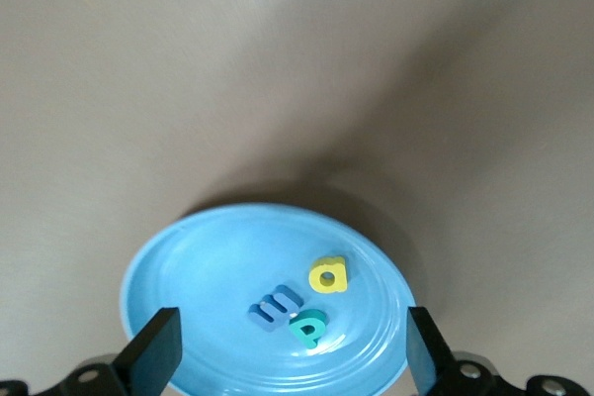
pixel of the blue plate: [187, 265]
